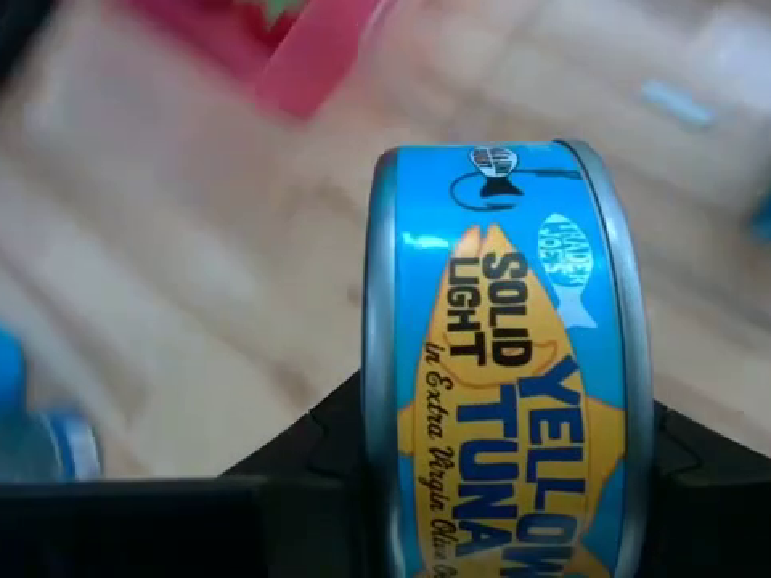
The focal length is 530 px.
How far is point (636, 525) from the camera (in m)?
0.066
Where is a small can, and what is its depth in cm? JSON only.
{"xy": [508, 398], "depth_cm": 6.3}
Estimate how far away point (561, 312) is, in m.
0.064
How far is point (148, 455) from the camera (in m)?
0.338
